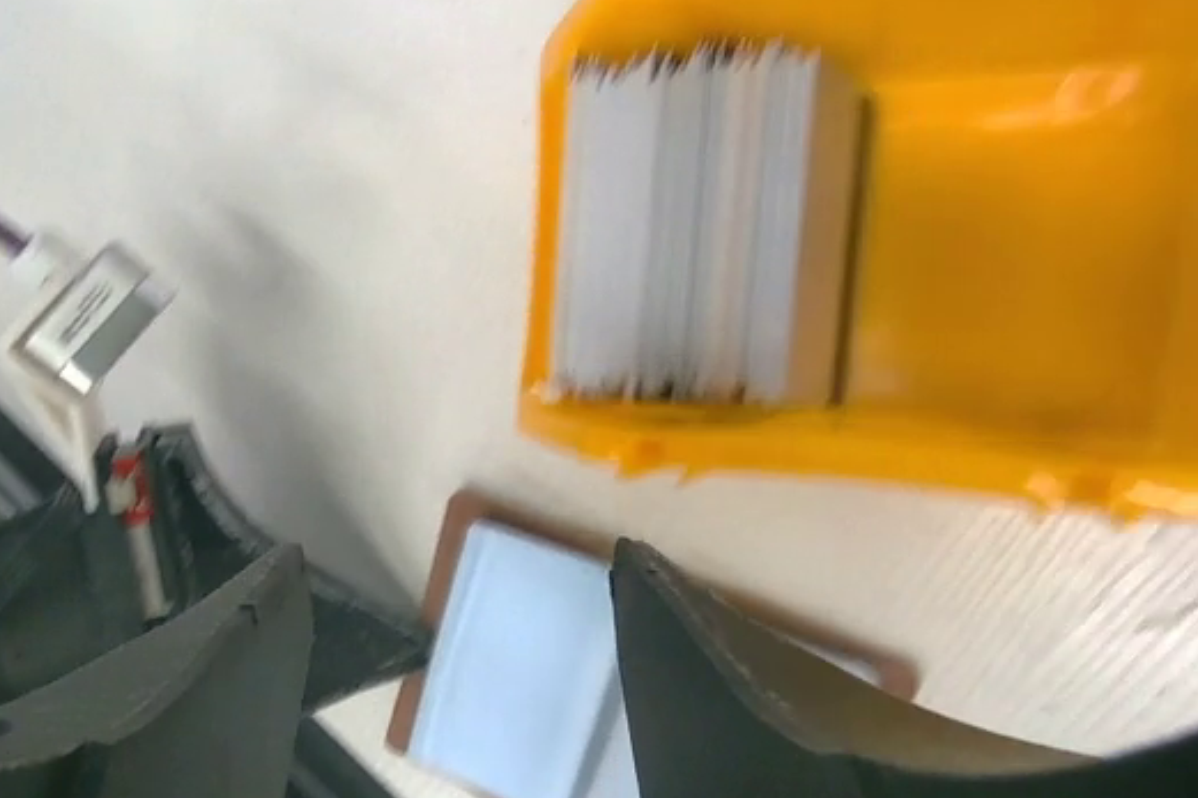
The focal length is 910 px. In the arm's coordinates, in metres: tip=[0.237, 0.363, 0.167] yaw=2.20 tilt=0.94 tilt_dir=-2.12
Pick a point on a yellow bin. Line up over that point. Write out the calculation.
Yellow bin: at (1022, 37)
Going straight down, the gripper lands at: (711, 473)
Gap right in the image ≈ 0.082 m
Gap up in the image ≈ 0.110 m
Image right, in the arm's axes = (cos(yaw), sin(yaw)) = (cos(2.20), sin(2.20)) = (-0.589, 0.808)
Image up, in the arm's axes = (-sin(yaw), cos(yaw)) = (-0.808, -0.589)
Move = gap right * image right + gap up * image up = 0.082 * (-0.589, 0.808) + 0.110 * (-0.808, -0.589) = (-0.137, 0.001) m
Target = tip + move = (0.237, 0.363) + (-0.137, 0.001) = (0.100, 0.364) m
Length of the move = sqrt((-0.137)^2 + 0.001^2) = 0.137 m
Lined up before moving (within 0.02 m)? 0.137 >= 0.02, so no
